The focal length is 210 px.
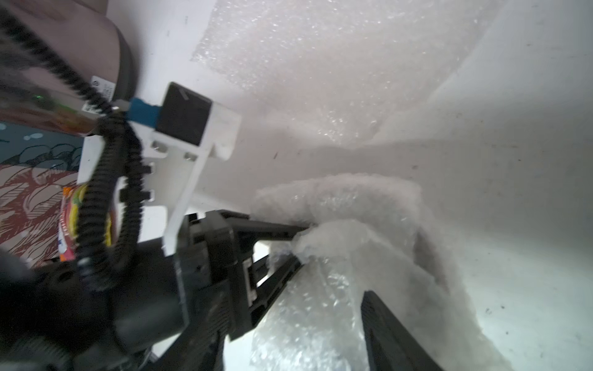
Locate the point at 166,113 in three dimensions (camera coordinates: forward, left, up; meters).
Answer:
(0.106, 0.066, 0.034)

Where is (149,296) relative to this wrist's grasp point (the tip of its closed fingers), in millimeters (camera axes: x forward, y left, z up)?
(11, 75, -3)

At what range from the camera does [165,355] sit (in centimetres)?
6.2

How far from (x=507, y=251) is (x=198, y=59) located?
38.2cm

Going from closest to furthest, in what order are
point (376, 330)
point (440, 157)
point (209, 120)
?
point (376, 330), point (209, 120), point (440, 157)

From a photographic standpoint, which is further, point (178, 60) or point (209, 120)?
point (178, 60)

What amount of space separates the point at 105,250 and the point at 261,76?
214mm

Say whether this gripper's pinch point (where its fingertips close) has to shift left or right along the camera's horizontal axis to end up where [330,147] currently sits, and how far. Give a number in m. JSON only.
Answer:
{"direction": "right", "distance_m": 0.035}

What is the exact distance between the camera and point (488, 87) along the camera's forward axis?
158 mm

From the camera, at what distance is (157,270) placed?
11.2 cm

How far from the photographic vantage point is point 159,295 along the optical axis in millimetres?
108

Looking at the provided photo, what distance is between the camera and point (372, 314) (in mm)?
83

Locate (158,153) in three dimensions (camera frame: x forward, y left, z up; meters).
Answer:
(0.109, 0.071, 0.015)

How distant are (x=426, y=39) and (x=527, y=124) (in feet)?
0.318

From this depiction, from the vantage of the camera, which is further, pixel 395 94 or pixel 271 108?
pixel 271 108

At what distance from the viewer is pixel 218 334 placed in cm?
8.5

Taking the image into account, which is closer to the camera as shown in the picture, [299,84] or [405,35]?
[405,35]

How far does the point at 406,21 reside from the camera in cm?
18.3

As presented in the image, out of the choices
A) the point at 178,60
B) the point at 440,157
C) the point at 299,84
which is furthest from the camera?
the point at 178,60

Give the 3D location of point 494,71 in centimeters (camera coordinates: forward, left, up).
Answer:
(15.8, -15.2, 8.0)

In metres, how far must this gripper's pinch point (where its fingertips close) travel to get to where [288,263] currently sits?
0.057

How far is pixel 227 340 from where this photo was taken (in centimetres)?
24.5

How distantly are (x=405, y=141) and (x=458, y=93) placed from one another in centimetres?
5.0

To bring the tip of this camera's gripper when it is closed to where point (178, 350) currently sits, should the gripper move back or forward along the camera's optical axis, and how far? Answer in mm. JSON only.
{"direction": "back", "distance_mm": 32}

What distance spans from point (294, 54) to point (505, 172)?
21.2 centimetres

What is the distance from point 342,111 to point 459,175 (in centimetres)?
10.9

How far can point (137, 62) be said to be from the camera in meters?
0.351
